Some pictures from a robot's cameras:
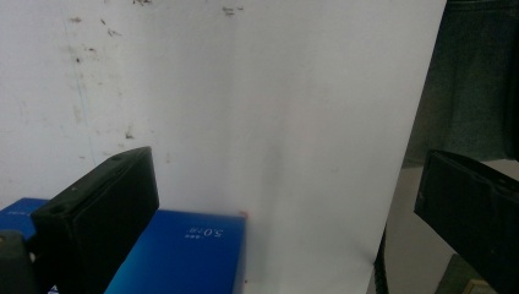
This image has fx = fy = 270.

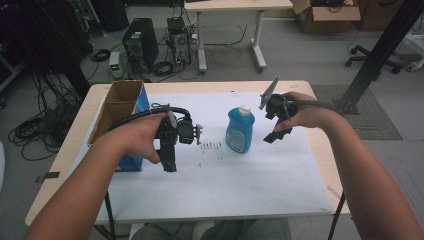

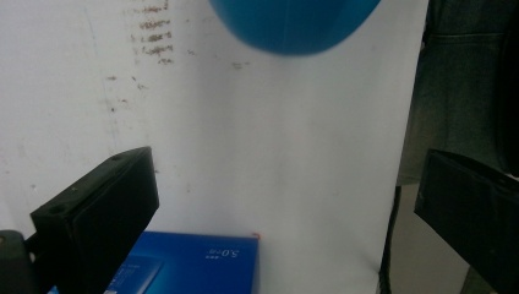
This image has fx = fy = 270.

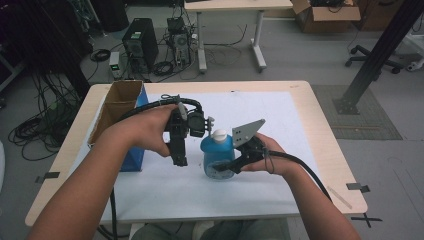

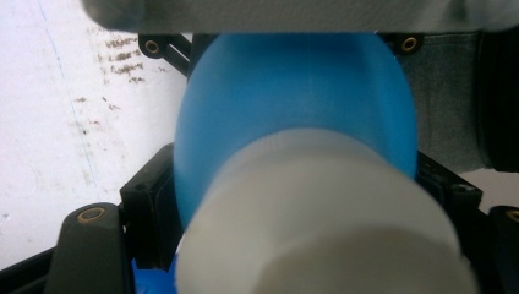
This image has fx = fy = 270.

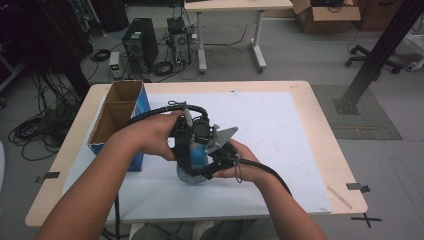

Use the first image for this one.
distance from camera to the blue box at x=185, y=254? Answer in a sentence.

In camera coordinates, the blue box at x=185, y=254 has a depth of 22.6 centimetres.

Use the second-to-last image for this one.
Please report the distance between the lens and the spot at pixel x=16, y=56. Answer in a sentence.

The estimated depth of the spot at pixel x=16, y=56 from the camera is 23.9 centimetres.

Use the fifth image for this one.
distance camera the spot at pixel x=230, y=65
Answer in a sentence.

The scene depth at the spot at pixel x=230, y=65 is 7.1 centimetres.

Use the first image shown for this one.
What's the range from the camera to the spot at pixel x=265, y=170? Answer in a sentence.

The spot at pixel x=265, y=170 is at a depth of 25.6 centimetres.

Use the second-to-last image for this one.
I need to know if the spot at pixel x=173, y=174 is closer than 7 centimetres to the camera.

No

